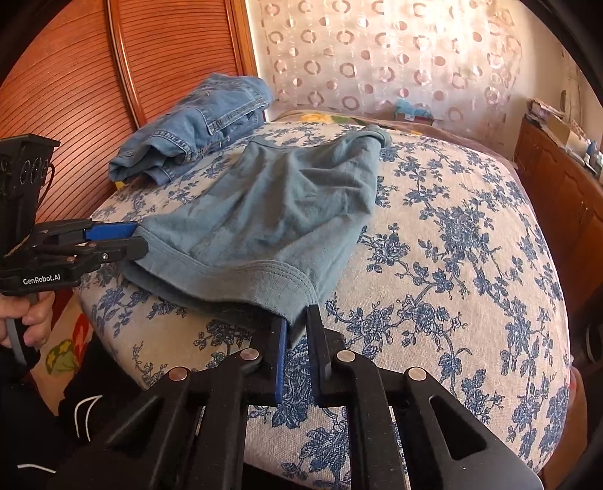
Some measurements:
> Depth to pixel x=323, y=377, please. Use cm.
It's about 7.2 centimetres away.
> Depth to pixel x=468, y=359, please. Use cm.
About 10.8 centimetres from the camera.
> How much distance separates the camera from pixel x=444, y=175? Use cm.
25.2 centimetres.
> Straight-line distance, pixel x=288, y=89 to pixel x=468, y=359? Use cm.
Just about 241.5 centimetres.
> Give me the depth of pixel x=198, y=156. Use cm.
Depth: 31.1 centimetres.
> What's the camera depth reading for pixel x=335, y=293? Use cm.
That's 15.9 centimetres.
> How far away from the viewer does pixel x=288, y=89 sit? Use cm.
Estimated at 187.3 centimetres.
